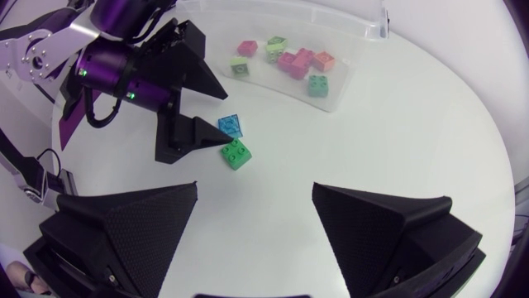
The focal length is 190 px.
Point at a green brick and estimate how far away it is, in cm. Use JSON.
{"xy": [235, 152], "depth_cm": 25.8}
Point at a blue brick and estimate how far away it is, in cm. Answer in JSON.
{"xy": [228, 122], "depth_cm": 28.4}
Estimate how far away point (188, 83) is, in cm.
24.5
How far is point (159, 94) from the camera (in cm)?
17.8
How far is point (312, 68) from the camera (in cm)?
22.3
